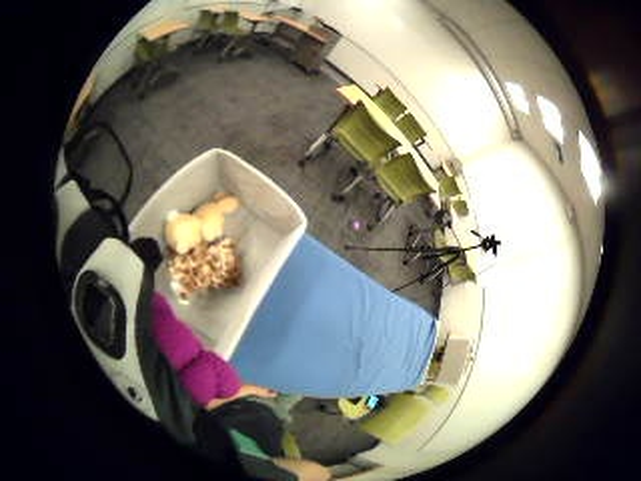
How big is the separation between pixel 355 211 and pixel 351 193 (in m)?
0.181

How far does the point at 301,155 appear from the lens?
1234 millimetres

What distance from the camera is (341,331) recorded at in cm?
35.2

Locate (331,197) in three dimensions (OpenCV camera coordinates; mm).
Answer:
(52, -287, 1250)

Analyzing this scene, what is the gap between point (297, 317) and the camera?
1.052 ft

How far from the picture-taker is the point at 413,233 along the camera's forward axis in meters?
1.600

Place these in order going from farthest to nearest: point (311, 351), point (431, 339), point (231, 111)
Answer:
point (231, 111)
point (431, 339)
point (311, 351)

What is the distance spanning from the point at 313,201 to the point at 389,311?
3.080 ft

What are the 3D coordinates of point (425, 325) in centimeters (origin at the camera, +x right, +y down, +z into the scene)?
(38.7, 36.4, 45.2)

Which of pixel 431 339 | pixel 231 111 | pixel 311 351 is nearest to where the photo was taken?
pixel 311 351

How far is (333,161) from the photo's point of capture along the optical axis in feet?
4.556

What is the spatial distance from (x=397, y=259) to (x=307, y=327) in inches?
51.68

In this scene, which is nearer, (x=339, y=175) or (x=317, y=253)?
(x=317, y=253)

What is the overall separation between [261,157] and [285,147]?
25.2 centimetres

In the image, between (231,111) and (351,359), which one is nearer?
(351,359)

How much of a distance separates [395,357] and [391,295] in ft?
0.772

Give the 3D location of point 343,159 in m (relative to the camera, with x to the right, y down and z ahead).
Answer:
(0.188, -0.747, 1.465)

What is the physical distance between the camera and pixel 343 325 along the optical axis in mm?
358

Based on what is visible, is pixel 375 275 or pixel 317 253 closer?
pixel 317 253

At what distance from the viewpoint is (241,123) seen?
3.397ft

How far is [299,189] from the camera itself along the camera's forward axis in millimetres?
1133

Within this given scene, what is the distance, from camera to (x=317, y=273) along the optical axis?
1.191 ft

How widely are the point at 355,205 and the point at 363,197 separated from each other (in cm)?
15.7
